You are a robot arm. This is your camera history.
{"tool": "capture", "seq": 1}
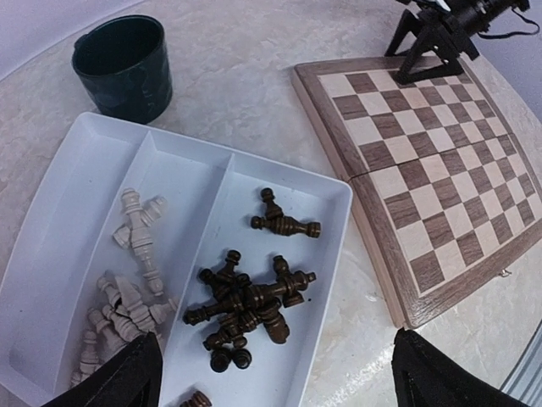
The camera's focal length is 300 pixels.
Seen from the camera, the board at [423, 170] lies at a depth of 27.2 centimetres.
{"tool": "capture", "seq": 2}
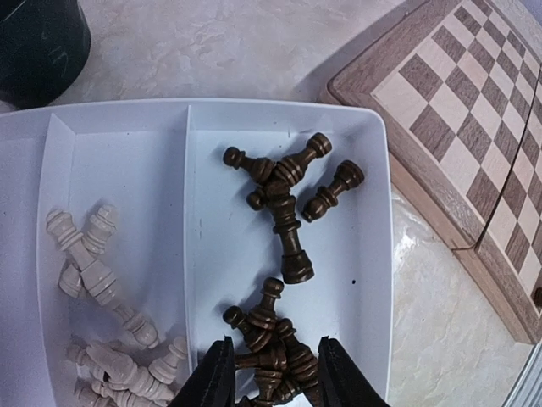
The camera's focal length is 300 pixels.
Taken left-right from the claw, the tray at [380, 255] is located 5.7 centimetres right.
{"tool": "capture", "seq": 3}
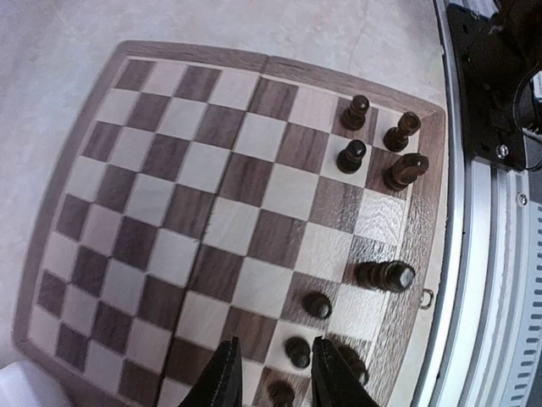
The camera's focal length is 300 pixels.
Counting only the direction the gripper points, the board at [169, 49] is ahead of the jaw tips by 18.7 centimetres.
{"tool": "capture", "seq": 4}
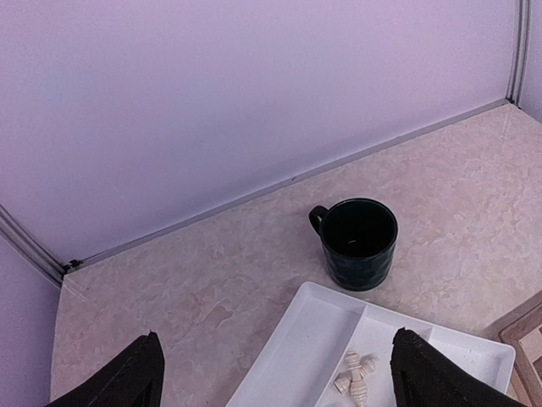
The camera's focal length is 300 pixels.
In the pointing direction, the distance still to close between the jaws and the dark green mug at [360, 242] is 26.0 centimetres.
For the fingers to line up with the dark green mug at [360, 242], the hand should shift 11.7 centimetres right.
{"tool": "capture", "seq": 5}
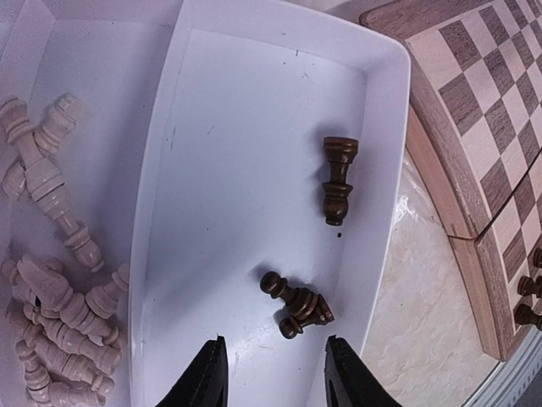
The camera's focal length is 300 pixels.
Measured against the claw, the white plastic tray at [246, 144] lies left.
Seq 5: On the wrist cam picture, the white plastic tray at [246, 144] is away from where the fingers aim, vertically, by 5.1 centimetres up.
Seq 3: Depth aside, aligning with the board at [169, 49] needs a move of 8.5 centimetres left and 10.7 centimetres up.
